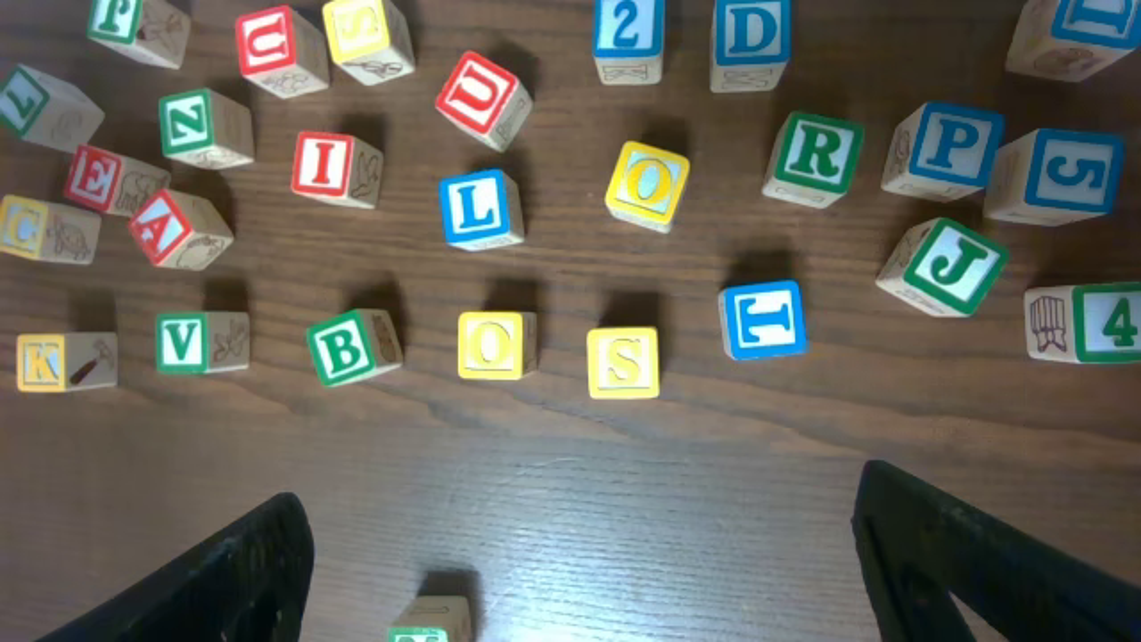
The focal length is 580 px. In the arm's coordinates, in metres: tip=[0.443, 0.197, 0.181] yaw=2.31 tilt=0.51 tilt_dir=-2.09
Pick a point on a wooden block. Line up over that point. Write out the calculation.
Wooden block: pixel (49, 115)
Where the gripper would land: (632, 414)
Gap right in the image: about -0.309 m
Gap up in the image: about 0.155 m
Image right, in the arm's axes = (cos(yaw), sin(yaw)) = (cos(2.31), sin(2.31)) = (-0.674, 0.739)
Image up, in the arm's axes = (-sin(yaw), cos(yaw)) = (-0.739, -0.674)
Move = gap right * image right + gap up * image up = -0.309 * (-0.674, 0.739) + 0.155 * (-0.739, -0.674) = (0.094, -0.333) m
Goal = tip + move = (0.443, 0.197) + (0.094, -0.333) = (0.537, -0.136) m
Distance to move = sqrt(0.094^2 + (-0.333)^2) = 0.346 m
Already lined up (within 0.02 m)? 0.346 >= 0.02, so no
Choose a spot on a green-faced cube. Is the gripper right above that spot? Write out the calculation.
Green-faced cube: pixel (940, 273)
Where the gripper would land: (632, 414)
Gap right in the image: about 0.123 m
Gap up in the image: about 0.061 m
Image right, in the arm's axes = (cos(yaw), sin(yaw)) = (cos(2.31), sin(2.31)) = (-0.674, 0.739)
Image up, in the arm's axes = (-sin(yaw), cos(yaw)) = (-0.739, -0.674)
Move = gap right * image right + gap up * image up = 0.123 * (-0.674, 0.739) + 0.061 * (-0.739, -0.674) = (-0.128, 0.050) m
Goal = tip + move = (0.443, 0.197) + (-0.128, 0.050) = (0.315, 0.247) m
Distance to move = sqrt((-0.128)^2 + 0.050^2) = 0.137 m
Lined up (within 0.02 m)? 0.137 >= 0.02, so no
